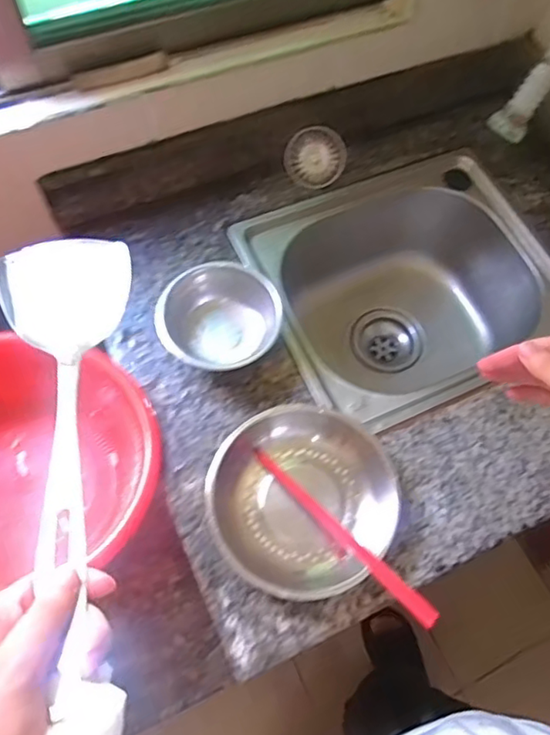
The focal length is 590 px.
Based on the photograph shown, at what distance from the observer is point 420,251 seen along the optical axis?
0.90m

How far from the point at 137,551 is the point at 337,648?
76.2 cm

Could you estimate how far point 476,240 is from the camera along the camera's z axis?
82.1 centimetres

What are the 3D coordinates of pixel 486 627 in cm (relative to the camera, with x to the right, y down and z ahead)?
(50.5, 61.9, 139.0)

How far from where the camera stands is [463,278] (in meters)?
0.89

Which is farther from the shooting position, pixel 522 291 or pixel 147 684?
pixel 522 291

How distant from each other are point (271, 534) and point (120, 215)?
1.498 feet

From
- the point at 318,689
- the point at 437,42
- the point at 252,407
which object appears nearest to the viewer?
the point at 252,407

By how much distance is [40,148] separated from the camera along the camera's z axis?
66.1cm

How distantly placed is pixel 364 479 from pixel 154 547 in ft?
0.95

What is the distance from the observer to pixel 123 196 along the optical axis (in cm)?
75.2

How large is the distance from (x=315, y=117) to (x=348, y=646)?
1.09 metres

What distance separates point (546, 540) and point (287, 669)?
0.66m

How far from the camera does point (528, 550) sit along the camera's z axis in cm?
138.4

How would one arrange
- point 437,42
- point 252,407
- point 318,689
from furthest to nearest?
point 318,689
point 437,42
point 252,407

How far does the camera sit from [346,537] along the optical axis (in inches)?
22.44

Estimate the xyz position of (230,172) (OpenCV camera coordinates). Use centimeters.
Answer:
(-5.9, -25.7, 78.0)

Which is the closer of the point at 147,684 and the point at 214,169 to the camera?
the point at 147,684

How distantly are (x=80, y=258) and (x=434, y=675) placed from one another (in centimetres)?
120.4

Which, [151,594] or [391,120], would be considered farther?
[391,120]

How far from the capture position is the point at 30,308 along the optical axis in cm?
46.5

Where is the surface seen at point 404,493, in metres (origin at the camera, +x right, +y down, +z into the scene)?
(0.139, 0.135, 0.625)

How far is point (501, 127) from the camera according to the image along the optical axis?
0.65m
